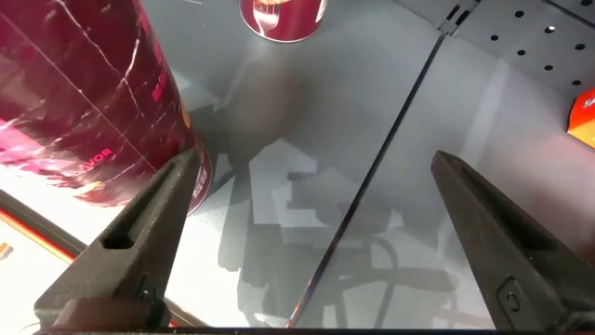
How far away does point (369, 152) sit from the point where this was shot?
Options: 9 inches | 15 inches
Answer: 9 inches
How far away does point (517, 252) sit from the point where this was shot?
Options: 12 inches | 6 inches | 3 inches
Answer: 3 inches
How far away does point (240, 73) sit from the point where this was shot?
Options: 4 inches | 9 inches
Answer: 9 inches
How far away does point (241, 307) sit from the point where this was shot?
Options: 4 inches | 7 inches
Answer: 7 inches
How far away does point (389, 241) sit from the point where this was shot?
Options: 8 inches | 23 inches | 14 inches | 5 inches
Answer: 8 inches
